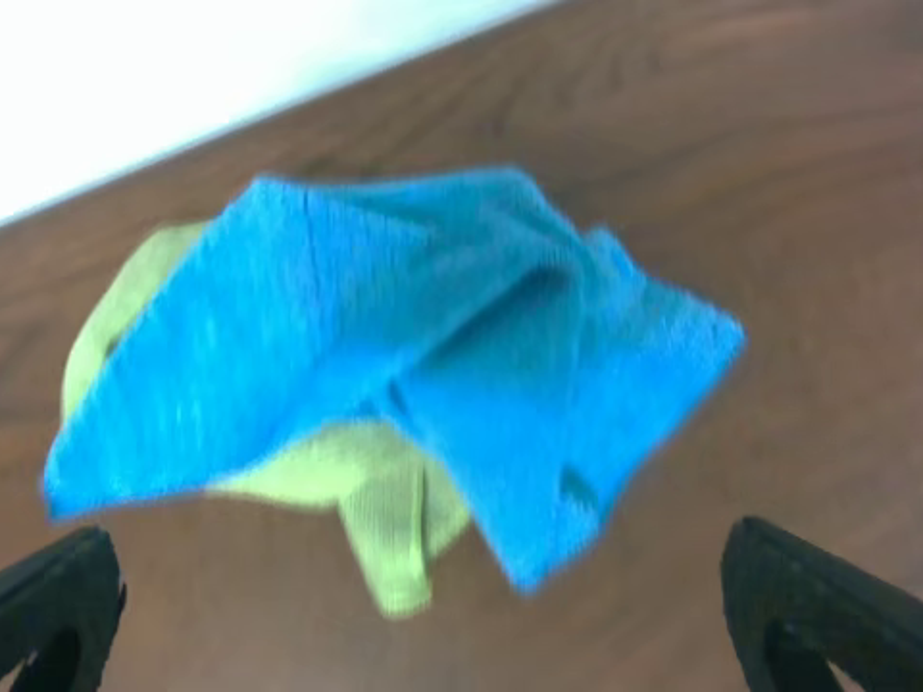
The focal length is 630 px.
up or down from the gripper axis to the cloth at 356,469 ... down
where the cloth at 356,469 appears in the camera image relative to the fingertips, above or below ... above
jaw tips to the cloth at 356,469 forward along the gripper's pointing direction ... 12.4 cm
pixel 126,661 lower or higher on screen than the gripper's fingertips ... lower
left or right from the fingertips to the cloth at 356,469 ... left
